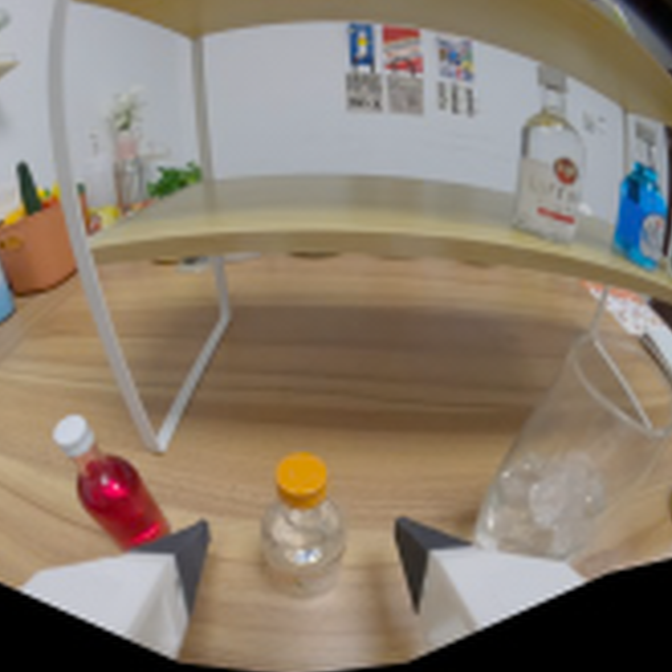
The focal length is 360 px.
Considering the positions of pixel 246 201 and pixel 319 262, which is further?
pixel 319 262

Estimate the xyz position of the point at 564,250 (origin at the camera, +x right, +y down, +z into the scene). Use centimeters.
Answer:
(11.4, -4.3, 14.6)

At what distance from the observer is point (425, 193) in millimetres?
237

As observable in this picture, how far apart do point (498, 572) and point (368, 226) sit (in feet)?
0.445

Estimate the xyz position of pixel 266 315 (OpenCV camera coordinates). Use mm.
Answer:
(-79, -24, 403)

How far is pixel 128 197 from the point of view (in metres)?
0.521

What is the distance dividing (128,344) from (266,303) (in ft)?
0.566

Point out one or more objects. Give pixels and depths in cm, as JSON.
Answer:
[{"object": "orange-cap bottle", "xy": [303, 519], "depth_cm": 11.9}, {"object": "white-framed shelf", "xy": [348, 226], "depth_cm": 14.6}, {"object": "wooden desk", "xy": [368, 368], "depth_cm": 32.4}, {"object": "red bottle", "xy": [116, 490], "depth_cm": 13.2}, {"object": "ice cup", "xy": [572, 458], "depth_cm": 10.0}]

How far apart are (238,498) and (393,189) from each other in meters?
0.236

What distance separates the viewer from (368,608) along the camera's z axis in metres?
0.146

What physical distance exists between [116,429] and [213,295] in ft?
0.800

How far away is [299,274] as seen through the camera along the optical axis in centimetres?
50.7

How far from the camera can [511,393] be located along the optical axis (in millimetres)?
297

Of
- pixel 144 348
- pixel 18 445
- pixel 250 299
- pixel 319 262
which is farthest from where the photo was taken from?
pixel 319 262

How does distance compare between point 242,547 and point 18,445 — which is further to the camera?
point 18,445

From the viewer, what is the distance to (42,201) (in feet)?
1.414

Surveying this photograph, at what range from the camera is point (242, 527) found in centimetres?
18.6

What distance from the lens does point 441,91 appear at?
150.5 cm
